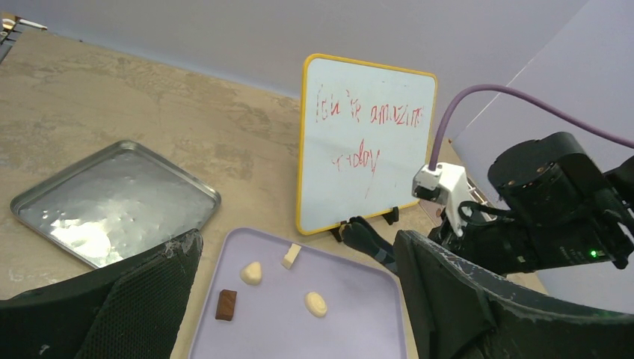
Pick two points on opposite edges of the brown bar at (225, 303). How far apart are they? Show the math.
Real span ~ 3.5 cm
Edge pixels: (223, 319), (228, 290)
Apparent span = sqrt((228 - 223)**2 + (319 - 290)**2) = 29 px
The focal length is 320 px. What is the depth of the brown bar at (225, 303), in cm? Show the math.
Distance from the camera = focal length * real span / apparent span = 320 * 3.5 / 29 = 38.6 cm
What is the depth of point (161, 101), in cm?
60.0
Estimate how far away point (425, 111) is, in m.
0.660
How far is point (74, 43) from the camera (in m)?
0.595
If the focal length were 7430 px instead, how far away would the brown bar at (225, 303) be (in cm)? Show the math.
Distance from the camera = focal length * real span / apparent span = 7430 * 3.5 / 29 = 896.7 cm
